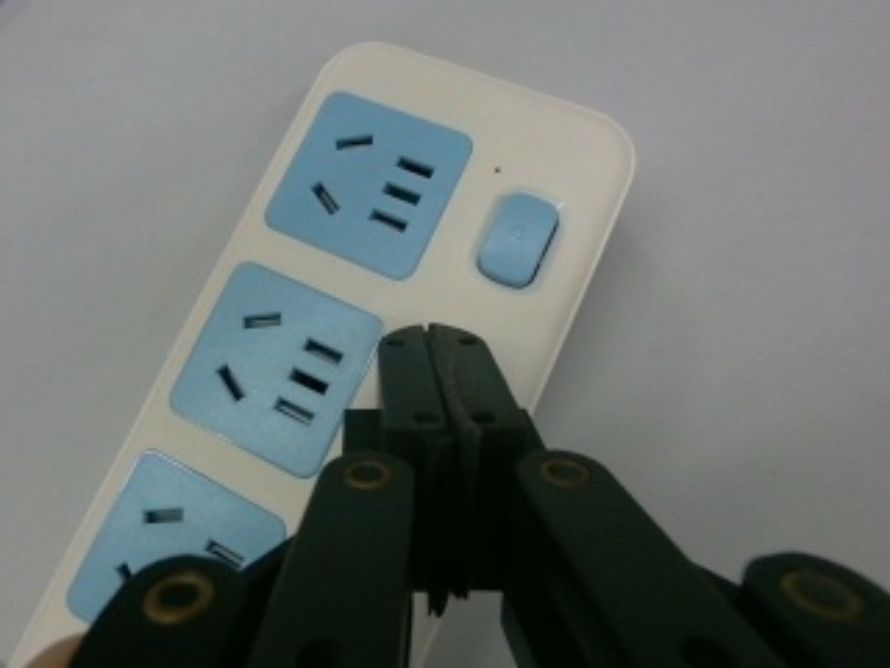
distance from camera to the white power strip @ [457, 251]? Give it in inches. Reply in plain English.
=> The white power strip @ [457, 251] sits 4.7 in from the camera.
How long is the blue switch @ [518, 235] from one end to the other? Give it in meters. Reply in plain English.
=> The overall length of the blue switch @ [518, 235] works out to 0.018 m.
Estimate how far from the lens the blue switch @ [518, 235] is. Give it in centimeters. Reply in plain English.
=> In camera coordinates, the blue switch @ [518, 235] has a depth of 11.7 cm.
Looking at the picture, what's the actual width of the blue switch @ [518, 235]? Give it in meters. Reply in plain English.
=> The width of the blue switch @ [518, 235] is 0.012 m.
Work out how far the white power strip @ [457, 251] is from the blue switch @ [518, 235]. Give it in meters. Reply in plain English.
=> The distance of the white power strip @ [457, 251] from the blue switch @ [518, 235] is about 0.012 m.
